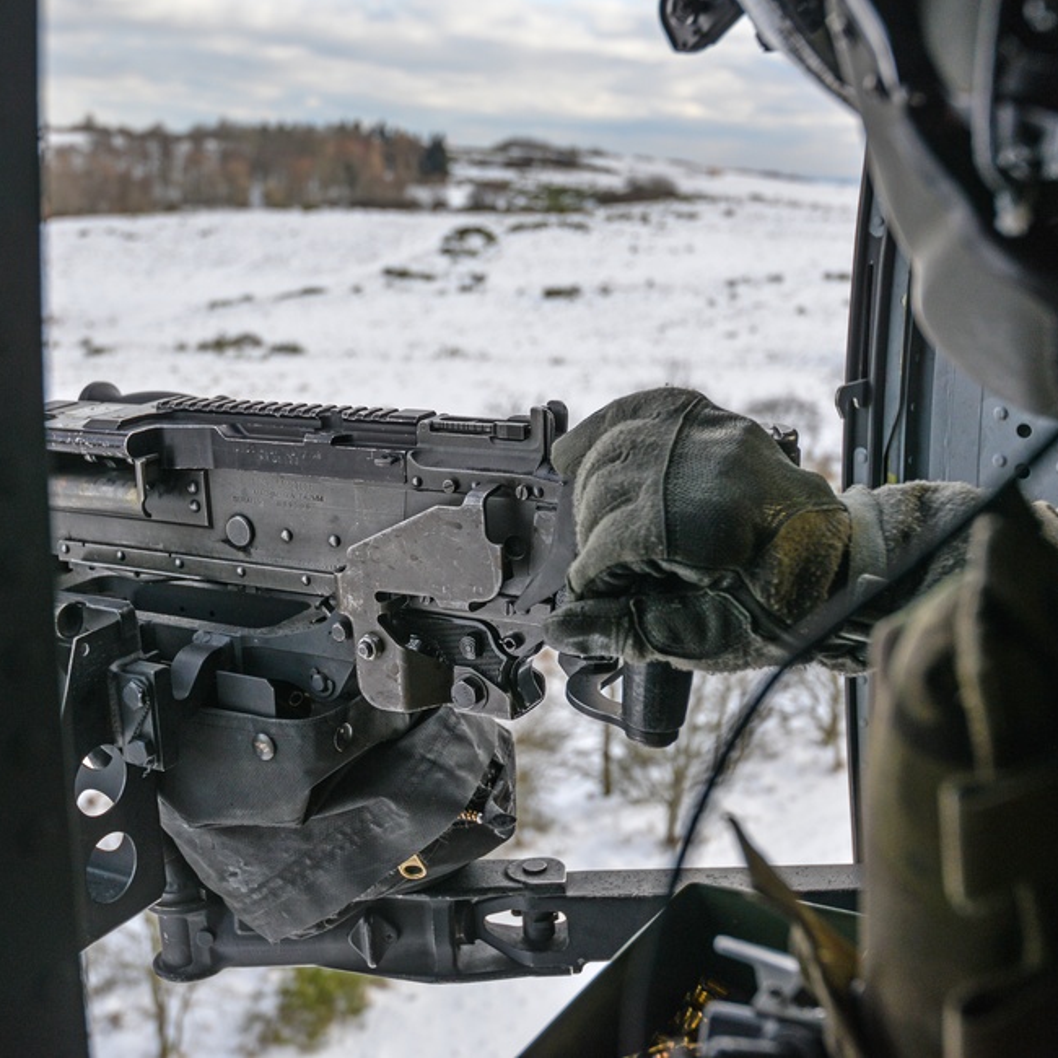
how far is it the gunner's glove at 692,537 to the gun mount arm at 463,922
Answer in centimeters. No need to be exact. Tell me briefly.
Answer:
approx 40 cm
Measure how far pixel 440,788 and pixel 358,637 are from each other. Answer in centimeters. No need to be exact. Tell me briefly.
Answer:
Estimated: 11 cm.
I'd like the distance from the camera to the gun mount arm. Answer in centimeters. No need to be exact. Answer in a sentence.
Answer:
The gun mount arm sits about 101 cm away.
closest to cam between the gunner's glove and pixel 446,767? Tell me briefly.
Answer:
Going with the gunner's glove.
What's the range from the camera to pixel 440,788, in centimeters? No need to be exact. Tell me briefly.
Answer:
97 cm from the camera.
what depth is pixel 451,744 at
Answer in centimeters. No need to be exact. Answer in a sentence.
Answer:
That's 97 cm.
